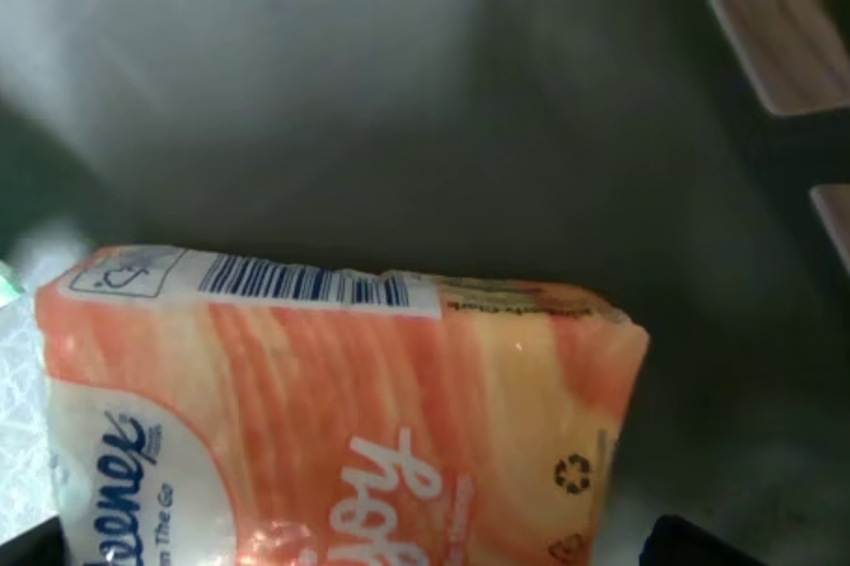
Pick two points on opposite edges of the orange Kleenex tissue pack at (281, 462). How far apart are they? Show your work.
Actual span ≈ 6.8 cm
Edge pixels: (51, 440), (604, 493)
Span in pixels = √((604 - 51)² + (493 - 440)²) = 556 px
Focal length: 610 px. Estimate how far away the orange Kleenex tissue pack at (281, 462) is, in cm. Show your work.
Distance from the camera = focal length · actual span / span in pixels = 610 · 6.8 / 556 = 7.5 cm
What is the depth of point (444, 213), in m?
0.091
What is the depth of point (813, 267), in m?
0.089
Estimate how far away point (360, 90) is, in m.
0.085
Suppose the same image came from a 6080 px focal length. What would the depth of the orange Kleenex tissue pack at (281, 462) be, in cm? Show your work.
Distance from the camera = focal length · actual span / span in pixels = 6080 · 6.8 / 556 = 74.4 cm
